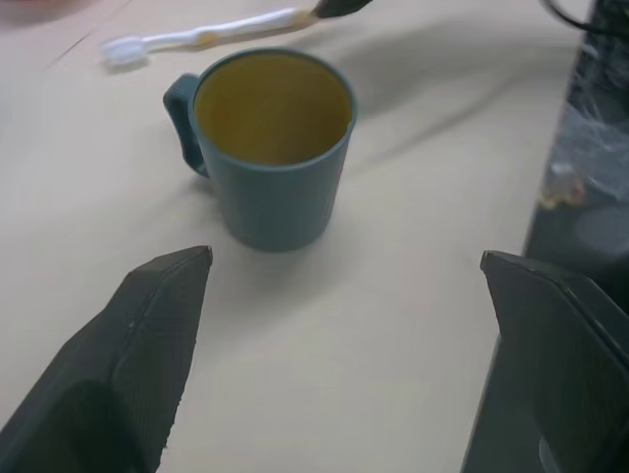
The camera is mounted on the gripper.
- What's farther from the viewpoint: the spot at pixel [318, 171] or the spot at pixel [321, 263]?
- The spot at pixel [321, 263]
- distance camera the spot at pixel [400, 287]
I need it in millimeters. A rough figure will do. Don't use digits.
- Two hundred fifty-two millimetres
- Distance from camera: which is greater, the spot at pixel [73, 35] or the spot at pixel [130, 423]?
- The spot at pixel [73, 35]
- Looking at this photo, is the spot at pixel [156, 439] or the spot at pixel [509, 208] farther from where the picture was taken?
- The spot at pixel [509, 208]
